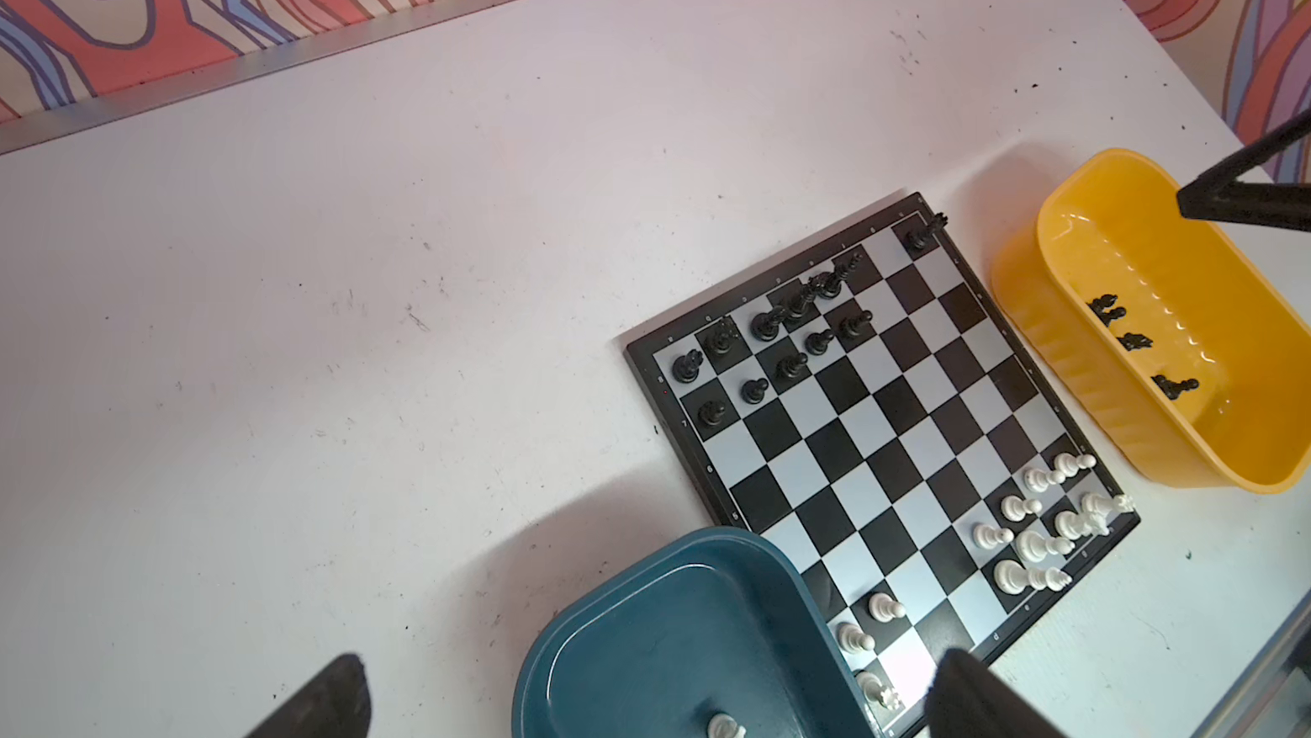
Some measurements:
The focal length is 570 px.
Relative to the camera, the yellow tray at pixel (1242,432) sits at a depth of 0.448 meters.
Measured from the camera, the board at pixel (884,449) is 0.393 meters away.
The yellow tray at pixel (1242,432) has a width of 0.170 meters.
